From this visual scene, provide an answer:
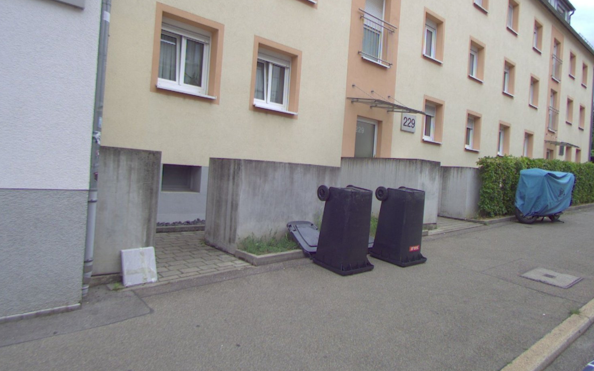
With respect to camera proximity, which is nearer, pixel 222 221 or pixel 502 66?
pixel 222 221

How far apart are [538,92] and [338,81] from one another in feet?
48.4

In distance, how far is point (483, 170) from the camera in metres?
10.2

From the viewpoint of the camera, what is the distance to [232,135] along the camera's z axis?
7.95 metres

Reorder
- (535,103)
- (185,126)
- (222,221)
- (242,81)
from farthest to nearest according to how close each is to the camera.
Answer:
1. (535,103)
2. (242,81)
3. (185,126)
4. (222,221)

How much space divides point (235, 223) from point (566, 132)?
23.7 m

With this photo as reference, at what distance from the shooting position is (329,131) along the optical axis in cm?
984

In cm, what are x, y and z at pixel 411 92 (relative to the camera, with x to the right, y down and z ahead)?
(345, -272, 1216)

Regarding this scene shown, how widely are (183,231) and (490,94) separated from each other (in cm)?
1376

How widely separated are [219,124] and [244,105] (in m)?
0.72

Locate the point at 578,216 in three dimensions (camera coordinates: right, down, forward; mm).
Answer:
(8343, 865, 12305)

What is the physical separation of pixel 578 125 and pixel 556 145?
13.3 feet

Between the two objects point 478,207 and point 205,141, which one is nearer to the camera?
point 205,141

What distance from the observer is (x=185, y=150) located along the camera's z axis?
721 cm

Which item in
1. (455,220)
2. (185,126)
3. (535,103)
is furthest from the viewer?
(535,103)

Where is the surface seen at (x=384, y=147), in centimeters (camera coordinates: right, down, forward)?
(248, -106, 1144)

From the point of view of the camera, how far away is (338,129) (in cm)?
1005

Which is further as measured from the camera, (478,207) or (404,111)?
(404,111)

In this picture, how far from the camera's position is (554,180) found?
10.2 meters

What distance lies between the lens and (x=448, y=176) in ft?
33.7

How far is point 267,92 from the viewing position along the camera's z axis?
8796 mm

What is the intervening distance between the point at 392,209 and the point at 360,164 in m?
3.40

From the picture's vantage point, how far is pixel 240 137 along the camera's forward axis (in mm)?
8052
